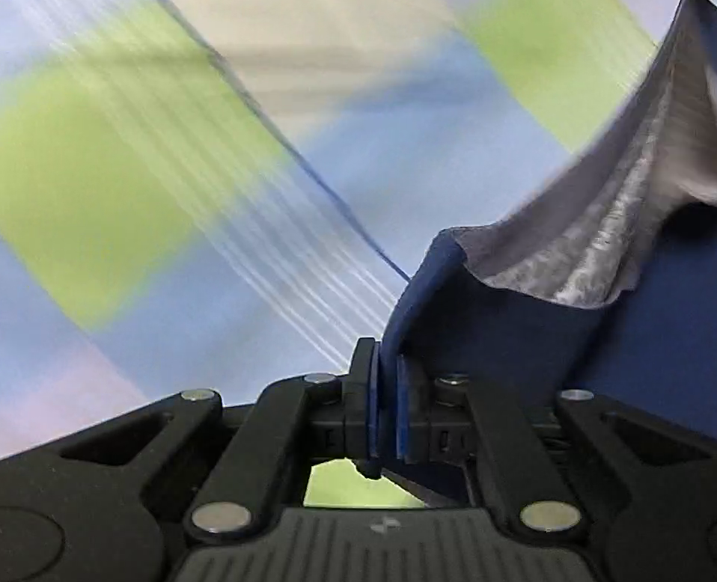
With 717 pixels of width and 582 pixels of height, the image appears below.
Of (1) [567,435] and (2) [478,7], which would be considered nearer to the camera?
(1) [567,435]

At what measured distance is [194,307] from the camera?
0.355 m

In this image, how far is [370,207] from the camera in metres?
0.398

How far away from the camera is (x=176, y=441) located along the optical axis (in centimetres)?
7.9

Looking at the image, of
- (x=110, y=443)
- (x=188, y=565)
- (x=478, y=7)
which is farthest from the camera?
(x=478, y=7)

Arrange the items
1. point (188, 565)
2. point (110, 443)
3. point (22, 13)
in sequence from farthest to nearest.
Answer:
point (22, 13) > point (110, 443) > point (188, 565)

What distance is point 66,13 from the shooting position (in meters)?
0.308

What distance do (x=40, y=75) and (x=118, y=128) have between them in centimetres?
6.6

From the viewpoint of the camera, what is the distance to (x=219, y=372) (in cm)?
35.9

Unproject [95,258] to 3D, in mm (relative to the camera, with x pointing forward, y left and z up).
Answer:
(326, 165, 17)

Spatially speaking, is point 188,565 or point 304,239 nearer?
point 188,565

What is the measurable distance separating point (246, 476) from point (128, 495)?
1.6 centimetres

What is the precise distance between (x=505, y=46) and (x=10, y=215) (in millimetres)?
402

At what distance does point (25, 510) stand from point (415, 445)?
6.8 cm

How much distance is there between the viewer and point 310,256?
383 mm

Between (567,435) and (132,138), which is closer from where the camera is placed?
(567,435)

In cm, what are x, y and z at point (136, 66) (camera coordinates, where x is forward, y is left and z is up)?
(32.7, 14.8, 14.2)

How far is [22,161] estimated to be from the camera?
0.986ft

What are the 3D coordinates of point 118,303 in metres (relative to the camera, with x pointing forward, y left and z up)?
(0.334, 0.151, -0.011)

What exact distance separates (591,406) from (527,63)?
0.427 metres

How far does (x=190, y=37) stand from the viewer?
1.116 ft

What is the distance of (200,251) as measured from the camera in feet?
1.164

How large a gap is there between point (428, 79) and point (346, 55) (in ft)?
0.230
